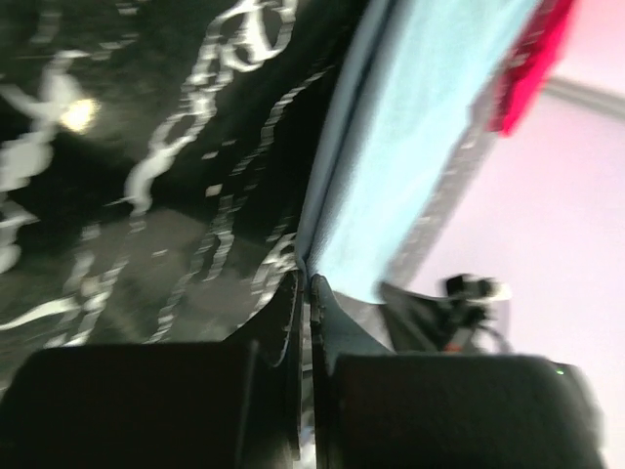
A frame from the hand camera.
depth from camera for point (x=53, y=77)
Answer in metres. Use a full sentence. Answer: Point (x=53, y=77) sits 0.081 metres from the camera.
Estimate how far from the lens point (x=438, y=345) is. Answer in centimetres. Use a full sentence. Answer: Relative to the camera, point (x=438, y=345) sits at a depth of 36.6 centimetres.
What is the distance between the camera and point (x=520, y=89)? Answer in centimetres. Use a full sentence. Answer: Point (x=520, y=89) appears at a camera distance of 60.9 centimetres.
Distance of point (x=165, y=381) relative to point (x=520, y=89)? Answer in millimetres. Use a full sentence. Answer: As the crow flies, point (x=520, y=89) to point (x=165, y=381) is 718 millimetres.
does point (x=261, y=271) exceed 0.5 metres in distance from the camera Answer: No.
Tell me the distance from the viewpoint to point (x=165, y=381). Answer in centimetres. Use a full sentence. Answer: Point (x=165, y=381) sits 3.3 centimetres from the camera.
